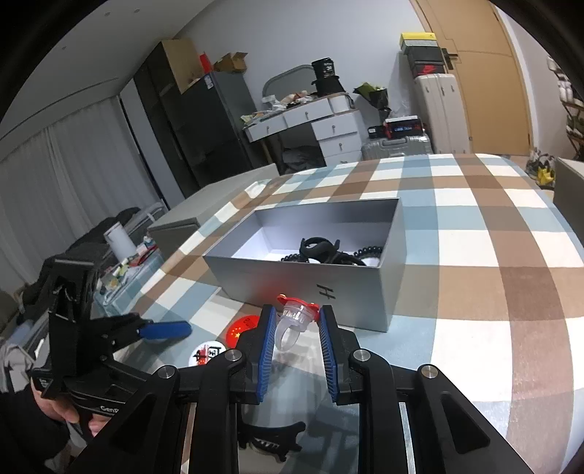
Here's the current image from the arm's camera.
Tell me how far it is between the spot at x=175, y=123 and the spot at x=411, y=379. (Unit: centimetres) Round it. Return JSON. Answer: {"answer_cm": 286}
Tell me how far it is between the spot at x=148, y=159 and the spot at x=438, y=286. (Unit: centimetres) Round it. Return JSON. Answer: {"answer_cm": 347}
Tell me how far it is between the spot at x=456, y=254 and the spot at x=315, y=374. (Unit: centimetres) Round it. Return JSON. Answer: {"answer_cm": 17}
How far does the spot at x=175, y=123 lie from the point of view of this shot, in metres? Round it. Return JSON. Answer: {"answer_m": 1.98}
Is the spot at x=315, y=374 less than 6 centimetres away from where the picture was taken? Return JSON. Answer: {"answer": false}
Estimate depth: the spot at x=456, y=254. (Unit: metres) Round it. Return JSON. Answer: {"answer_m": 0.18}
